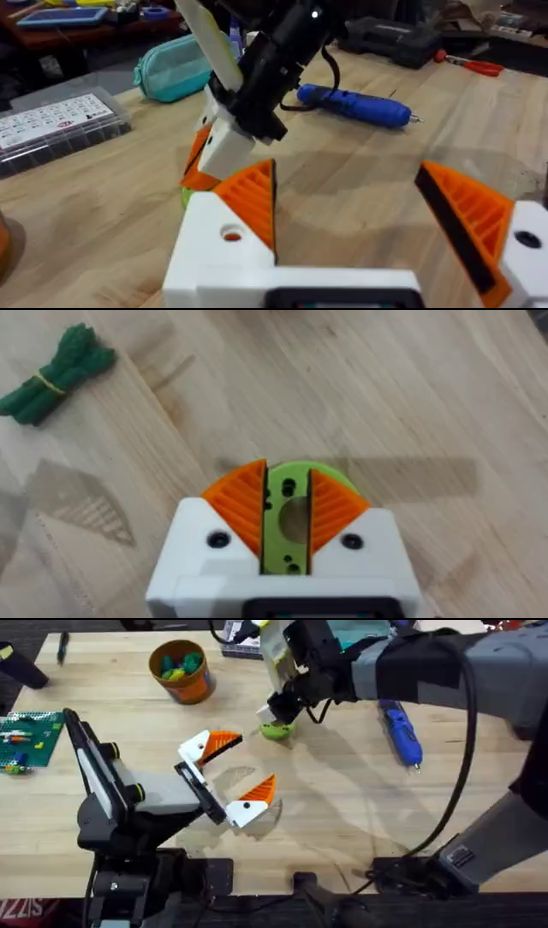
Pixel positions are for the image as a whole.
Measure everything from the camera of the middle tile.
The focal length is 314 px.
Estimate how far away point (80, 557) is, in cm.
25.4
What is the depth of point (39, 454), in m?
0.27
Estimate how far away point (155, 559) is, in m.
0.25
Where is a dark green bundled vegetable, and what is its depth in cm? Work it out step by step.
Position in the image: (53, 373)
Opposite edges: (16, 420), (97, 340)
Apparent span = √((97 - 16)² + (420 - 340)²) = 114 px
Actual span ≈ 9.1 cm
Depth = focal length × actual span / apparent span = 314 × 9.1 / 114 = 25.1 cm
